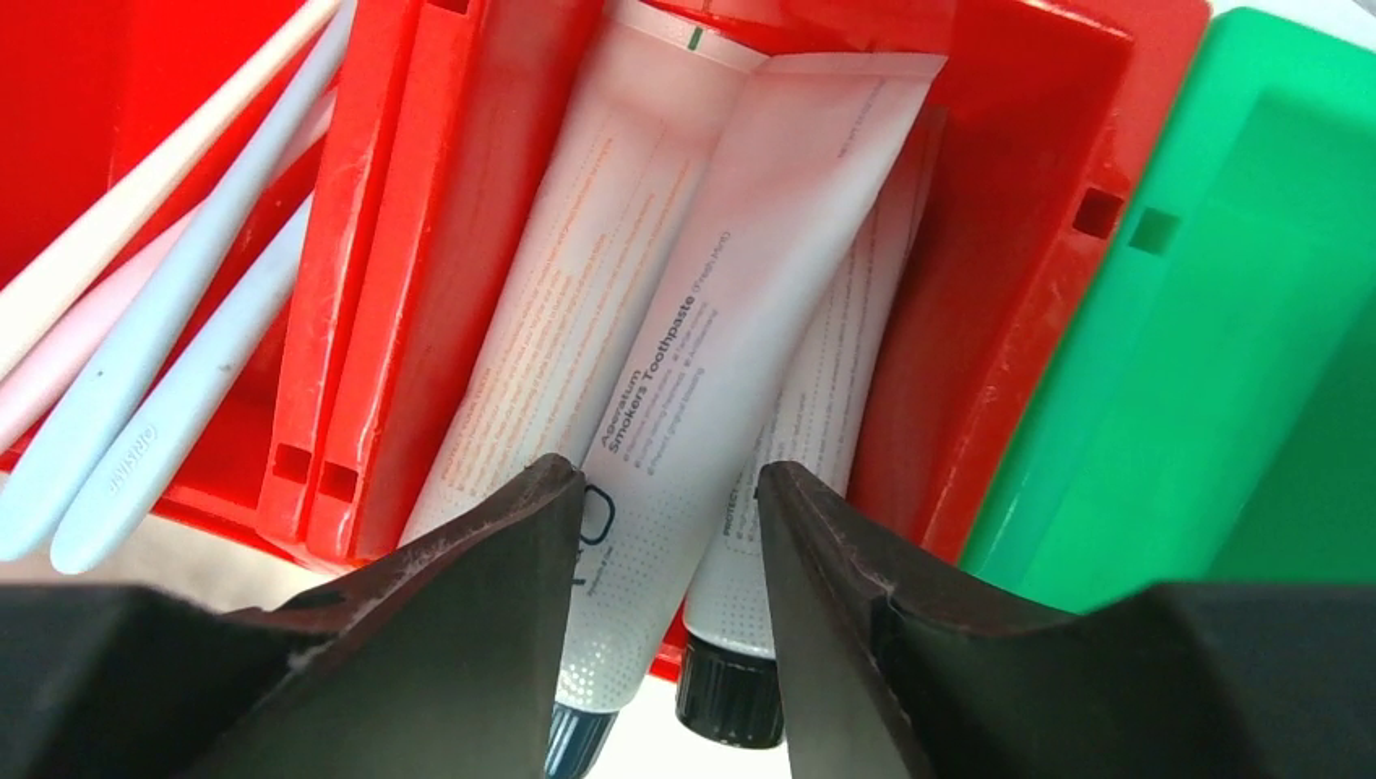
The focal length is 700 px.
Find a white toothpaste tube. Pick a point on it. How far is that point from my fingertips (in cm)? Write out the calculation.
Where the fingertips would meet: at (670, 472), depth: about 14.9 cm
White toothpaste tube: at (666, 72), depth: about 17.7 cm
Ahead = object depth - fingertip depth = 17.7 - 14.9 = 2.8 cm
Right of the fingertips: about -0.2 cm
Down from the fingertips: about -9.8 cm
Straight-line distance = sqrt(ahead^2 + right^2 + down^2) = sqrt(2.8^2 + (-0.2)^2 + (-9.8)^2) = 10.2 cm
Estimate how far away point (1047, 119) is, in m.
0.131
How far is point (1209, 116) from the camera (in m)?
0.110
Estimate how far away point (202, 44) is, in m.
0.182
